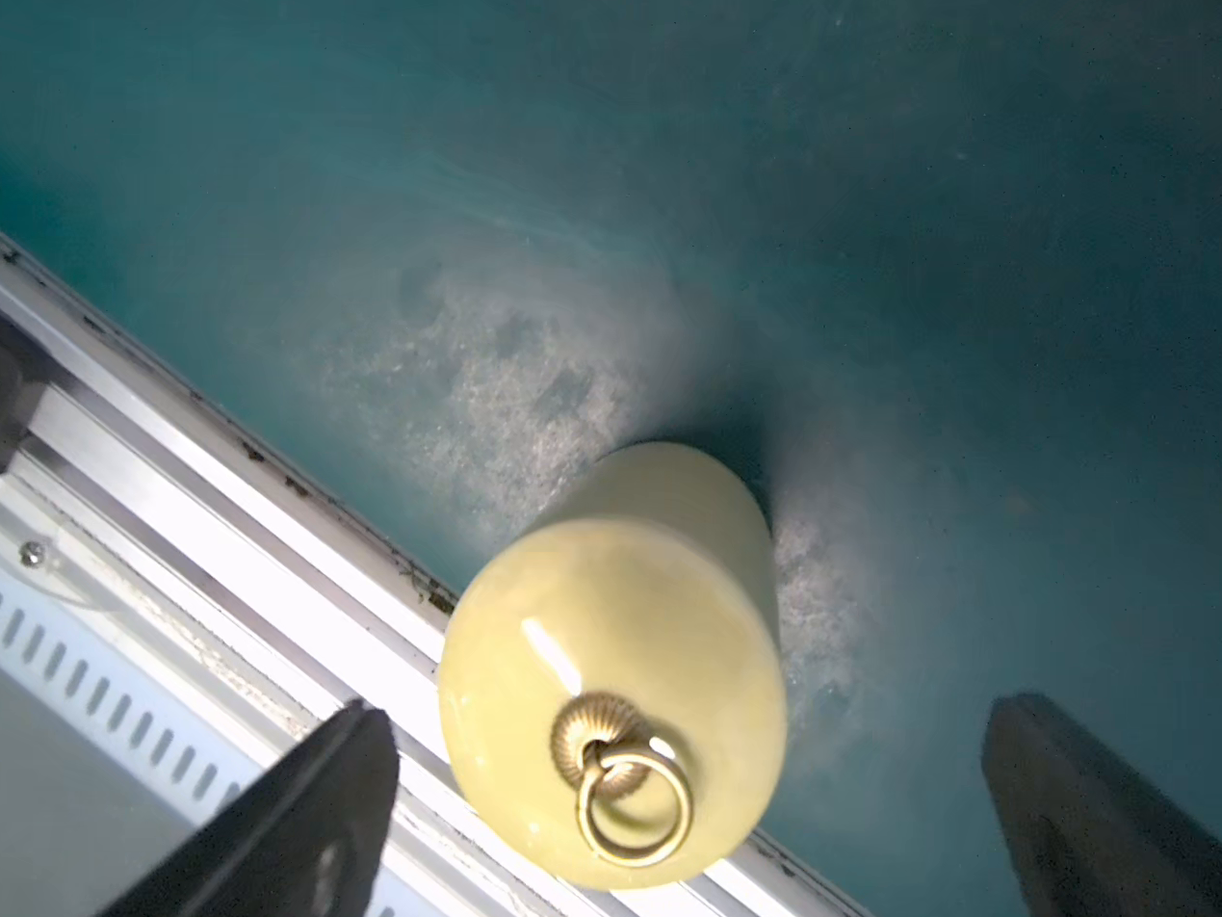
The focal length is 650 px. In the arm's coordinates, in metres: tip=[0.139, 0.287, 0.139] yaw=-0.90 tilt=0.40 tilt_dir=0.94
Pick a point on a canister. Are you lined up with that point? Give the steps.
Canister: pixel (615, 638)
Where the gripper would land: (703, 633)
Error right in the picture ≈ -0.018 m
Error up in the picture ≈ -0.001 m
Picture right, in the arm's axes = (cos(yaw), sin(yaw)) = (cos(-0.90), sin(-0.90)) = (0.622, -0.783)
Picture up, in the arm's axes = (-sin(yaw), cos(yaw)) = (0.783, 0.622)
Move = error right · picture right + error up · picture up = -0.018 · (0.622, -0.783) + (-0.001) · (0.783, 0.622) = (-0.012, 0.013) m
New position = tip + move = (0.139, 0.287) + (-0.012, 0.013) = (0.127, 0.300) m
Length of the move = √((-0.012)² + 0.013²) = 0.018 m
Lined up (within 0.02 m)? 0.018 < 0.02, so yes
